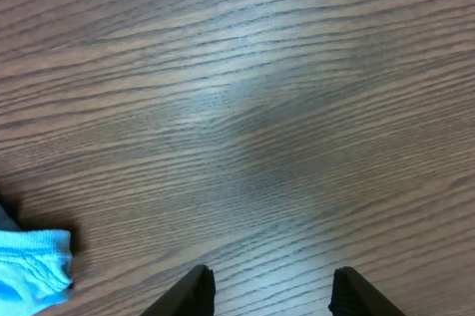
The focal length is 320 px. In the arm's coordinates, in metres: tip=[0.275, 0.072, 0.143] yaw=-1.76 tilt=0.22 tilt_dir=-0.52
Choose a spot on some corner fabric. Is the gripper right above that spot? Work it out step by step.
Corner fabric: pixel (12, 261)
Spot straight below the gripper: (259, 166)
Gap right in the picture ≈ -0.180 m
Gap up in the picture ≈ -0.065 m
Picture right, in the arm's axes = (cos(yaw), sin(yaw)) = (cos(-1.76), sin(-1.76)) = (-0.188, -0.982)
Picture up, in the arm's axes = (-sin(yaw), cos(yaw)) = (0.982, -0.188)
Move = gap right * picture right + gap up * picture up = -0.180 * (-0.188, -0.982) + (-0.065) * (0.982, -0.188) = (-0.030, 0.189) m
Goal = tip + move = (0.275, 0.072) + (-0.030, 0.189) = (0.245, 0.261) m
Distance to move = sqrt((-0.030)^2 + 0.189^2) = 0.191 m
Lined up (within 0.02 m)? 0.191 >= 0.02, so no
